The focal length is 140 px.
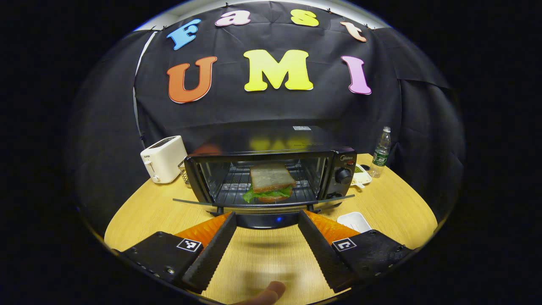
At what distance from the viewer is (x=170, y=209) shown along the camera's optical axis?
292mm

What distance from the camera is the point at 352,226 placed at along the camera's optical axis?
0.223 meters

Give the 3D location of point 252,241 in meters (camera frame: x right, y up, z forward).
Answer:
(-0.037, -0.204, 0.229)

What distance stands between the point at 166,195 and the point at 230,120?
462 mm

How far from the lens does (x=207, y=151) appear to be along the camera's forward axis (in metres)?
0.237

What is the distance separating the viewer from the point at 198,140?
24.86 inches

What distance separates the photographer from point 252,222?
13.6 cm

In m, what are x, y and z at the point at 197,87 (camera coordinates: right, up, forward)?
(-0.363, 0.389, 0.536)

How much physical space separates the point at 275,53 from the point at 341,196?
745 millimetres

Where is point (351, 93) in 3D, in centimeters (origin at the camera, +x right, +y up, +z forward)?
(43.2, 36.9, 54.8)

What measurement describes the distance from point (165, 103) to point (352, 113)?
102.6cm

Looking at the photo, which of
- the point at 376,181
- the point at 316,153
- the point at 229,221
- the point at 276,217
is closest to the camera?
the point at 229,221

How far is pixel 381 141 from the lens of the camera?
34.4 cm

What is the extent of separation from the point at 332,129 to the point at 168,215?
2.585 ft

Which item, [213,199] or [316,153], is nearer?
[316,153]

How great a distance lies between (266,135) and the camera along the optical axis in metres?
0.320

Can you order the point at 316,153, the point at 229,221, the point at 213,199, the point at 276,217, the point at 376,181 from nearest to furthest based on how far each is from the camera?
the point at 229,221, the point at 276,217, the point at 316,153, the point at 213,199, the point at 376,181

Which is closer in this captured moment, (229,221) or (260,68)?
(229,221)

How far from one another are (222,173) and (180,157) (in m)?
0.302

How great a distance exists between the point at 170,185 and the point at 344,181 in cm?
54.8

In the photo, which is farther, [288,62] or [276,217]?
[288,62]

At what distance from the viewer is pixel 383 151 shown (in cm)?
34.0

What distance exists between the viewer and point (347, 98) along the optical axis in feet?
1.834
